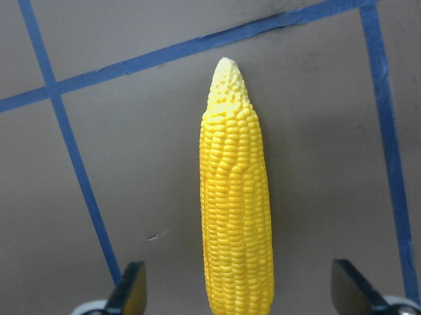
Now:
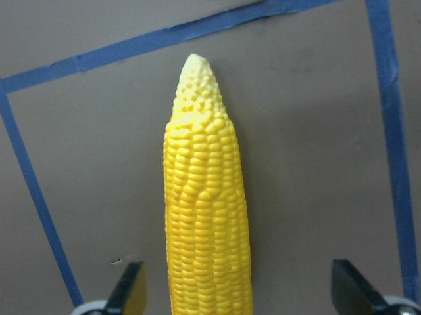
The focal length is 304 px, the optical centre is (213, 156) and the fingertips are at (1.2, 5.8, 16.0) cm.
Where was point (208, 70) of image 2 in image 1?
[236, 70]
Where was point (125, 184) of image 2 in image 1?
[162, 168]
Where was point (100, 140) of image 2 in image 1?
[141, 132]
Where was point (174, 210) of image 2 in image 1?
[211, 183]
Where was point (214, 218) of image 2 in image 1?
[244, 188]
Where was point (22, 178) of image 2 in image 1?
[71, 166]
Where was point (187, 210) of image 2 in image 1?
[222, 182]
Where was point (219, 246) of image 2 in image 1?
[248, 211]
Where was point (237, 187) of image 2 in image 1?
[261, 163]
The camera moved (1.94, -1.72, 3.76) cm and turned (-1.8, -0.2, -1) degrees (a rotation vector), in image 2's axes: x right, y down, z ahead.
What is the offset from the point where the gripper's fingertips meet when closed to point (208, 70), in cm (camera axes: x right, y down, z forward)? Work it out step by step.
Match in image 1: (236, 70)
Lens distortion: small
Corrected for the turn = (236, 70) rotated by (1.8, 0.2, 1) degrees = (239, 60)
Shift in x = 239 - 208 = 31 px
Pixels from centre = 239 - 213 = 26 px
Depth = (focal length * move right - pixels from centre * move ahead) / shift = (304 * 1.94 - 26 * 3.76) / 31 = (589.76 - 97.76) / 31 = 492 / 31 = 15.9 cm
Right of the camera = (x - centre x) * depth / focal length = (208 - 213) * 15.9 / 304 = -0.3 cm
Down from the camera = (y - centre y) * depth / focal length = (70 - 156) * 15.9 / 304 = -4.5 cm
From the fingertips = (right, down, depth) - fingertips = (-0.3, -4.5, 15.9) - (1.2, 5.8, 16.0) = (-1.5, -10.3, -0.1) cm
Between the fingers? no
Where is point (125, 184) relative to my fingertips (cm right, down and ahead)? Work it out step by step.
Match in image 1: (162, 168)
Lens distortion: small
Corrected for the turn = (162, 168) rotated by (1.8, 0.2, 1) degrees = (163, 158)
Shift in x = 163 - 125 = 38 px
Pixels from centre = 163 - 213 = -50 px
Depth = (focal length * move right - pixels from centre * move ahead) / shift = (304 * 1.94 - (-50) * 3.76) / 38 = (589.76 - (-188)) / 38 = 777.76 / 38 = 20.5 cm
Right of the camera = (x - centre x) * depth / focal length = (125 - 213) * 20.5 / 304 = -5.9 cm
Down from the camera = (y - centre y) * depth / focal length = (184 - 156) * 20.5 / 304 = 1.9 cm
From the fingertips = (right, down, depth) - fingertips = (-5.9, 1.9, 20.5) - (1.2, 5.8, 16.0) = (-7.1, -3.9, 4.5) cm
Between the fingers? no
